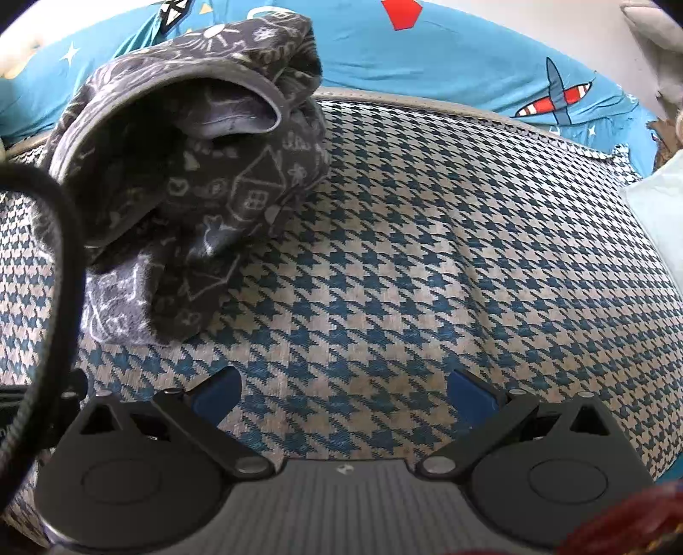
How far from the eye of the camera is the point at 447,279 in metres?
0.221

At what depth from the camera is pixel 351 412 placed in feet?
0.547

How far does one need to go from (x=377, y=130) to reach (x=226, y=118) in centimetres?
25.0

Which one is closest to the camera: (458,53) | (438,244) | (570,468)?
(570,468)

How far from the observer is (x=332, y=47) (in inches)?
13.33

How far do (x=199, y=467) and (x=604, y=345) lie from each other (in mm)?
295

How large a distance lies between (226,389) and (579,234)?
364 millimetres

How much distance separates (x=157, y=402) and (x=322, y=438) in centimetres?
10.4

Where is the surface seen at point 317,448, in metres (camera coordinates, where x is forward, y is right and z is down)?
(0.154, -0.014, 0.082)

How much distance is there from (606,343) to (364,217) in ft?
0.790

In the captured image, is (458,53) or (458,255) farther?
(458,53)

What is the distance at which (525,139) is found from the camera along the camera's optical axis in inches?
15.21

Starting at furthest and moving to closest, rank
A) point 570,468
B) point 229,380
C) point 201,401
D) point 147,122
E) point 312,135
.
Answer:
point 312,135
point 147,122
point 229,380
point 201,401
point 570,468

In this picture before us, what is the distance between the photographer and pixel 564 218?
0.952 ft

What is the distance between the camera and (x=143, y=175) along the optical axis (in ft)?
0.477

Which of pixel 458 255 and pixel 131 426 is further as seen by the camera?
pixel 458 255

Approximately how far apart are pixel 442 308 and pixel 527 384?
0.265 feet

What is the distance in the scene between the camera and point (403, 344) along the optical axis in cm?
19.3

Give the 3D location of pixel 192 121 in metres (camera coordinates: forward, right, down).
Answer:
(0.124, -0.073, -0.083)

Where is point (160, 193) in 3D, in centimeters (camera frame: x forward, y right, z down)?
(14.9, -10.2, -5.5)

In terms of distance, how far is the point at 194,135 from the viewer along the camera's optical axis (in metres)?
0.129

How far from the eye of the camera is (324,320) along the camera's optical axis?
19.8 cm

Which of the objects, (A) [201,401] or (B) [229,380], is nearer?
(A) [201,401]
